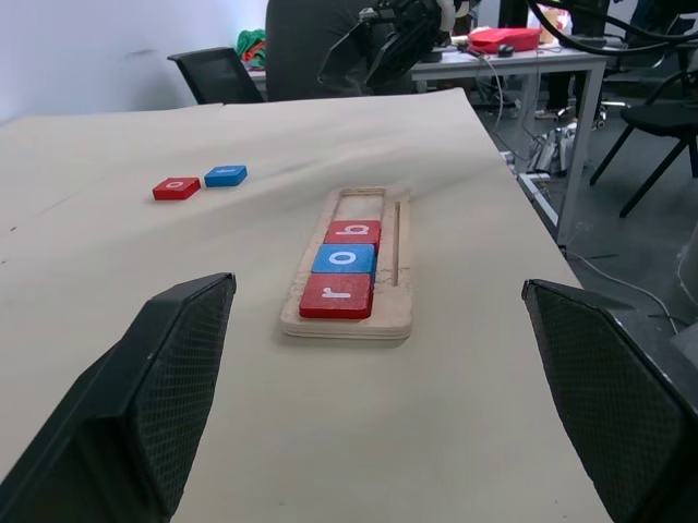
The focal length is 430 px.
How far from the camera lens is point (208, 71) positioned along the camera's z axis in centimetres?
110.9

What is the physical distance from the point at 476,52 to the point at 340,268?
53.18 inches

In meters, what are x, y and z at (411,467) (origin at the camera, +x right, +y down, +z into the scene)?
(0.020, 0.066, 0.137)

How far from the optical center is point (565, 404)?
0.275ft

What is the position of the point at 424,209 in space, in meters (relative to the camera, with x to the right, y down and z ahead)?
(0.055, -0.040, 0.310)

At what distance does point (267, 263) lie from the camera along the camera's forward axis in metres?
0.26

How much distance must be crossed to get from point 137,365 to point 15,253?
1.066 feet

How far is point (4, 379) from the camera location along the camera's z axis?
0.19m

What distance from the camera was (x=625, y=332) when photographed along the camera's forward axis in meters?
0.07

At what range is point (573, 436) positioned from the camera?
0.264 ft

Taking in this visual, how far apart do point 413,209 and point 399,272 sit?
9.8cm

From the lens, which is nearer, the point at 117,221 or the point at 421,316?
the point at 421,316

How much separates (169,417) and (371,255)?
17.4 cm

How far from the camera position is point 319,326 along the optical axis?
0.20 m

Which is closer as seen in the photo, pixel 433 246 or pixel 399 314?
pixel 399 314

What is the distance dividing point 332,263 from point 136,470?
6.80 inches

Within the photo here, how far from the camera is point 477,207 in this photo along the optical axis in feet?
1.01

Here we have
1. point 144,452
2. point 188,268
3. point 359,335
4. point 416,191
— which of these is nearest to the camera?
point 144,452

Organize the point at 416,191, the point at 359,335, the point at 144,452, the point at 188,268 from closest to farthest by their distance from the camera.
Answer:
1. the point at 144,452
2. the point at 359,335
3. the point at 188,268
4. the point at 416,191

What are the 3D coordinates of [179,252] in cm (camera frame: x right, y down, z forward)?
(-11.1, -0.8, 28.0)

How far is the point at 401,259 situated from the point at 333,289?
0.159 feet

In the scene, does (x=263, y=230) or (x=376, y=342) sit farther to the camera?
(x=263, y=230)

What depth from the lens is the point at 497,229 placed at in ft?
0.91
